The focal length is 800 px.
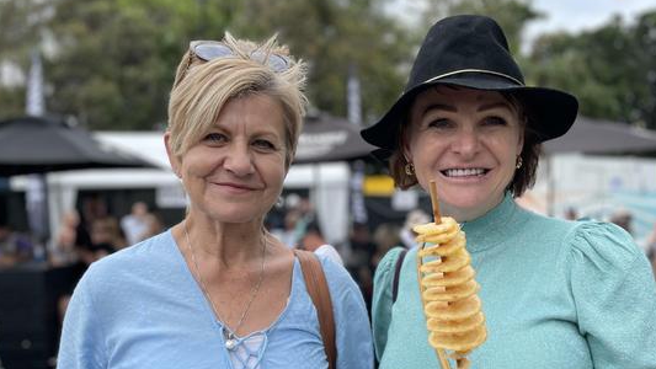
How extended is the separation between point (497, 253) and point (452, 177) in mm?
233

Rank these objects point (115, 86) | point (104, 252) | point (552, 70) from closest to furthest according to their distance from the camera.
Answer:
point (104, 252) < point (115, 86) < point (552, 70)

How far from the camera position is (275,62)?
2165mm

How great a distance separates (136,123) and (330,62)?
8889 millimetres

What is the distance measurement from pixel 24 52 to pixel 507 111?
27876 mm

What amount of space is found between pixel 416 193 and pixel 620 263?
51.5ft

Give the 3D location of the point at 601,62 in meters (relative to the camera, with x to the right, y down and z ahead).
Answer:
(15.49, -6.94, 45.45)

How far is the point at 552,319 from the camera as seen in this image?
6.08 feet

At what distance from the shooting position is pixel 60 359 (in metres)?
2.05

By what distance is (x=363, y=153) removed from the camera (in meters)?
10.3

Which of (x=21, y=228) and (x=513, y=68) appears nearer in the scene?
(x=513, y=68)

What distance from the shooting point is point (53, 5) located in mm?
29479

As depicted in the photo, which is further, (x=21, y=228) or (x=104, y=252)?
(x=21, y=228)

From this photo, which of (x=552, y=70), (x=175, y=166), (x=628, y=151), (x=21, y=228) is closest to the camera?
(x=175, y=166)

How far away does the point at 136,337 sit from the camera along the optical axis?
6.60 ft

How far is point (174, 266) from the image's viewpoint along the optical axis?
214 centimetres

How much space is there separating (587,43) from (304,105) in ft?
153

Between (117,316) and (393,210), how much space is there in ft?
54.3

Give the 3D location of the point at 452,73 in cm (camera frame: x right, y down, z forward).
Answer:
(31, -28, 199)

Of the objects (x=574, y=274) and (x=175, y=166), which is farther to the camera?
(x=175, y=166)

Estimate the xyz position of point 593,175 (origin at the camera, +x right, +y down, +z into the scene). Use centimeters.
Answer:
(604, -21, 1818)

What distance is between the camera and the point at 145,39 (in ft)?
102

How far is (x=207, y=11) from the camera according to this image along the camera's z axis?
1627 inches
